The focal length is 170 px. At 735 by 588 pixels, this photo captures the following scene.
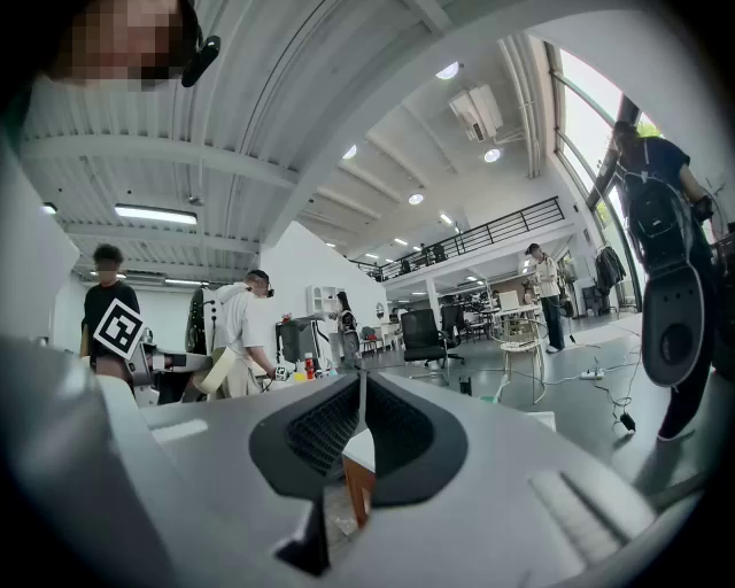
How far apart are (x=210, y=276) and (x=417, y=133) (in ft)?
22.737

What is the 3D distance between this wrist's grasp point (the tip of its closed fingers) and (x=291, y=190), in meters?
2.112

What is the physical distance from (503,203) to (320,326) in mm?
6498

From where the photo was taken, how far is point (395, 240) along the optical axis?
8546 mm

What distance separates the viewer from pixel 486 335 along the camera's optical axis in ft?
13.207

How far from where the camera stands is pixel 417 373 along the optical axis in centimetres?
241.1

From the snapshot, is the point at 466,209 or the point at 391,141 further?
the point at 466,209

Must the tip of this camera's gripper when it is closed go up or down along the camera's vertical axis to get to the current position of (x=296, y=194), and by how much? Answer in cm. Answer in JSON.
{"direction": "up", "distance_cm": 105.8}

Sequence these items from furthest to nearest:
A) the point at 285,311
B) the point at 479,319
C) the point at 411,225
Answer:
the point at 411,225
the point at 479,319
the point at 285,311

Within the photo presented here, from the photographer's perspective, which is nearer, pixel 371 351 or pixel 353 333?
pixel 353 333

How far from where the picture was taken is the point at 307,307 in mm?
3769

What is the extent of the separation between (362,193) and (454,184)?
3599mm

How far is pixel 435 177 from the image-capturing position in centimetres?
573.6

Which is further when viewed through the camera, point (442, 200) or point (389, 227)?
point (389, 227)

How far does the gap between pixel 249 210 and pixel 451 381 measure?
11.399 ft

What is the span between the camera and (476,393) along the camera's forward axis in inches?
55.16

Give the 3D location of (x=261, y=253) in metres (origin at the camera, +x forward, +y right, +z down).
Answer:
(2.619, -1.689, -0.552)

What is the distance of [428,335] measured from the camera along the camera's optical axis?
219.3 centimetres

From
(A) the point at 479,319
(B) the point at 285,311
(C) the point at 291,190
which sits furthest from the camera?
(A) the point at 479,319

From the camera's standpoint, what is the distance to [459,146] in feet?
13.701

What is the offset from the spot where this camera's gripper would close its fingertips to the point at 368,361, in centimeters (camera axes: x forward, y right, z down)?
(370.4, 11.2, 166.0)

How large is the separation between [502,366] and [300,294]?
383.7 centimetres

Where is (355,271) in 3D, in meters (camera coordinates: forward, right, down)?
(5.108, -0.238, -0.444)

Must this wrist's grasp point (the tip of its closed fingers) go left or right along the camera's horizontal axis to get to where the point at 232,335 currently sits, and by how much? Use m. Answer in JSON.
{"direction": "left", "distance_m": 0.837}

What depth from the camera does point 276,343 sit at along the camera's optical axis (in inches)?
98.99

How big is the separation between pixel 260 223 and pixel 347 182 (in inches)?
177.62

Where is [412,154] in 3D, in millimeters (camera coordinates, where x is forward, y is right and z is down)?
(4787, 1616, -4324)
